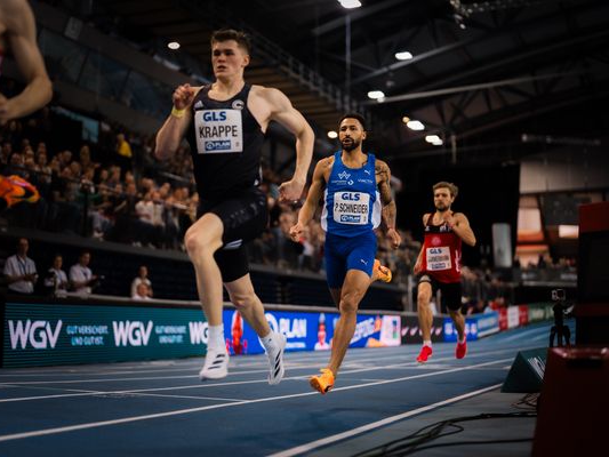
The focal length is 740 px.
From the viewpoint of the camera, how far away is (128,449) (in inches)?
172

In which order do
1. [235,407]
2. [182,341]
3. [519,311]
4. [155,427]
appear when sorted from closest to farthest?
[155,427]
[235,407]
[182,341]
[519,311]

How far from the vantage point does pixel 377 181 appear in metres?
7.68

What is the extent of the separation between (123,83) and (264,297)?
8.25 m

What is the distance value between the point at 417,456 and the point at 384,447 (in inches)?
8.5

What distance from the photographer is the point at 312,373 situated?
11124 mm

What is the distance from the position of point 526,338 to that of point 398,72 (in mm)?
13681

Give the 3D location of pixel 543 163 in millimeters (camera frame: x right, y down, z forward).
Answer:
(16167, -4371, 50160)

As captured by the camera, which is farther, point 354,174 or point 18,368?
point 18,368

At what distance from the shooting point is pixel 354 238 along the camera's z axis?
23.4 ft

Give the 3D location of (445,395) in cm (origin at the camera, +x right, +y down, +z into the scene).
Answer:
(148, 176, 779)

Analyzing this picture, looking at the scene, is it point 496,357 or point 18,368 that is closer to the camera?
point 18,368

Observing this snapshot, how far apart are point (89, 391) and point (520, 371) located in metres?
4.51

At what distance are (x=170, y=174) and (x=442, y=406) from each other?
574 inches

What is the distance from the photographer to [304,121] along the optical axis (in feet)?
18.3

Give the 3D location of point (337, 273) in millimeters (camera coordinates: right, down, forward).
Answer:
(327, 446, 7340)

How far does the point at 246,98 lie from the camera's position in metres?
5.33

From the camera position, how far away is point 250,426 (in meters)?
5.40

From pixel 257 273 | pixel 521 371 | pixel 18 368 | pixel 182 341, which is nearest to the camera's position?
pixel 521 371

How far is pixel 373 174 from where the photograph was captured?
730 cm

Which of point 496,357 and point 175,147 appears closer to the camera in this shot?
point 175,147

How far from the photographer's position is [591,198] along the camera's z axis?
154 ft

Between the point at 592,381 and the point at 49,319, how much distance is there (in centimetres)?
1057
